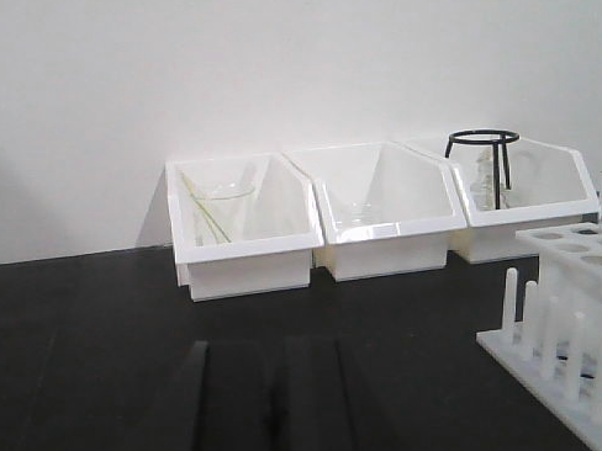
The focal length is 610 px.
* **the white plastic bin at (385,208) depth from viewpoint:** 33 inches.
